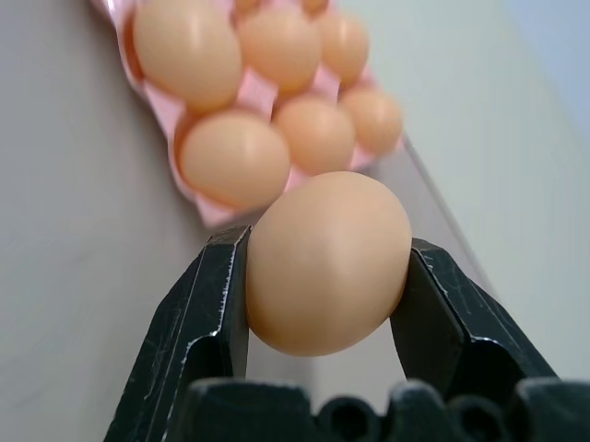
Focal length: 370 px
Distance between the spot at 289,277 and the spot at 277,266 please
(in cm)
My estimate is 0.4 cm.
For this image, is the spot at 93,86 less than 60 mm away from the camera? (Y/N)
N
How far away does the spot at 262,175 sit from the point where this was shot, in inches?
I'd say 5.3 in.
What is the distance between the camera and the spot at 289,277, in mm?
Close to 76 mm.
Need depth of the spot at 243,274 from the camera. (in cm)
8.0 cm or so.
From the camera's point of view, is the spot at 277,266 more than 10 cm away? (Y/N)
N
